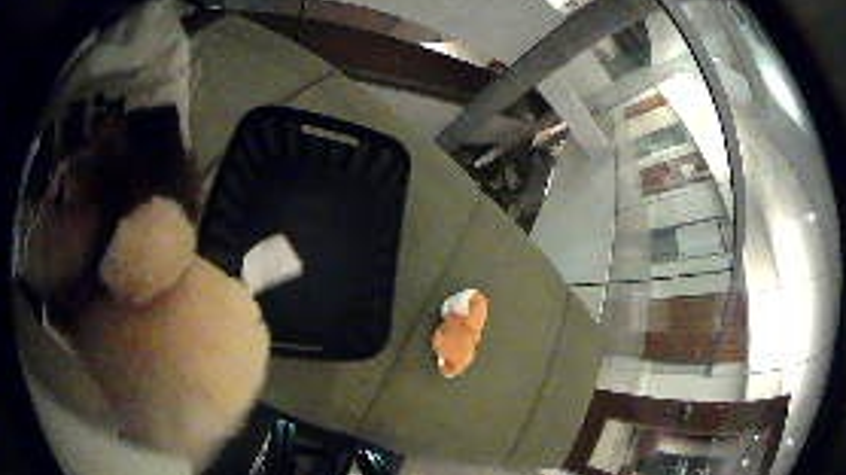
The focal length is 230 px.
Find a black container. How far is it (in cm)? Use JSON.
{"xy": [308, 235], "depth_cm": 42.0}
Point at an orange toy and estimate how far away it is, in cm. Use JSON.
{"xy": [461, 330], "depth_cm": 48.3}
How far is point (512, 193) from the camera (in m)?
5.220
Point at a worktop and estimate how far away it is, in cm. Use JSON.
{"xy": [518, 312], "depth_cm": 68.5}
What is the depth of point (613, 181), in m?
3.002
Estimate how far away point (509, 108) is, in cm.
432.8
